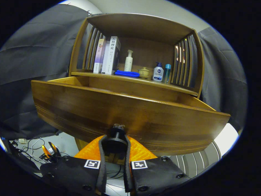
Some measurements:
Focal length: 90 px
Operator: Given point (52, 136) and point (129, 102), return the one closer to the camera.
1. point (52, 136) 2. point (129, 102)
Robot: 2
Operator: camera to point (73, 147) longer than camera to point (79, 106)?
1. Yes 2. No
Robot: 1
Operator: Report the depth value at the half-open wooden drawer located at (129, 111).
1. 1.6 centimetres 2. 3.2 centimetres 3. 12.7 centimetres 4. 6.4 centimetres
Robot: 3
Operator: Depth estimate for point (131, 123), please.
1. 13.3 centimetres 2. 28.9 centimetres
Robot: 1
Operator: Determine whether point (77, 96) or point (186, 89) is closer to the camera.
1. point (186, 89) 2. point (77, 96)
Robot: 2
